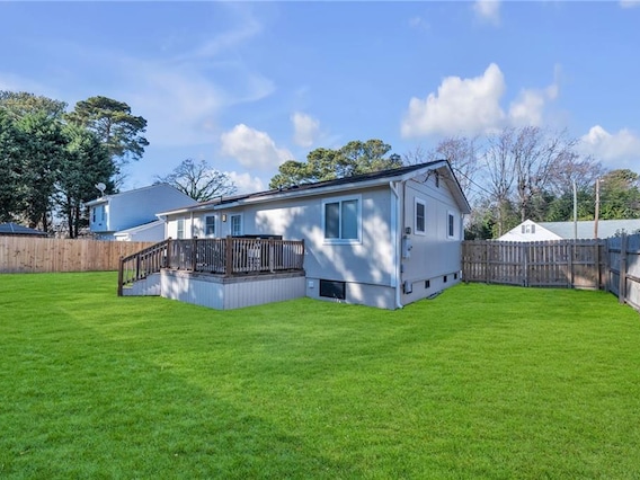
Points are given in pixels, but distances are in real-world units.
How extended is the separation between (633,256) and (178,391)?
9751 mm

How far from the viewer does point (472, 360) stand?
15.1ft

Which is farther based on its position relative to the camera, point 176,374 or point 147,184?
point 147,184

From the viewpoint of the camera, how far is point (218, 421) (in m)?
2.87

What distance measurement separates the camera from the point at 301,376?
3.94 metres

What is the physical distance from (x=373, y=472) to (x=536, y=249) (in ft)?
42.7

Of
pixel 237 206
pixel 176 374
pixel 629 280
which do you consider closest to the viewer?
pixel 176 374

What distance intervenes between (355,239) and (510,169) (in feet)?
91.6

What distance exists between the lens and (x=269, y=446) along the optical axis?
253 cm

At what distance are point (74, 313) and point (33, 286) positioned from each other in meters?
5.56

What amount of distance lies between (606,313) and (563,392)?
5.57 meters

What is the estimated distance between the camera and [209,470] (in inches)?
88.0

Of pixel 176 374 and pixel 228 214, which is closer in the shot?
pixel 176 374

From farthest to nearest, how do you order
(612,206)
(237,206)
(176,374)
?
(612,206), (237,206), (176,374)

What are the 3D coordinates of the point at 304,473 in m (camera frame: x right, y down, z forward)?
(-0.10, 1.46, 2.24)

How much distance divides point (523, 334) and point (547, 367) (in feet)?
5.96

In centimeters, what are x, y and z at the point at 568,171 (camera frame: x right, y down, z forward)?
(2046, -563, 3054)

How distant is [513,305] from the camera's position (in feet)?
29.2

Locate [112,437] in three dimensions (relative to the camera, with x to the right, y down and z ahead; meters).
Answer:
(-1.54, 1.47, 2.58)

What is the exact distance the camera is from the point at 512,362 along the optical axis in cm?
455

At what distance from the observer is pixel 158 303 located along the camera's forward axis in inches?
348

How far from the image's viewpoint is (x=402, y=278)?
8.69 metres
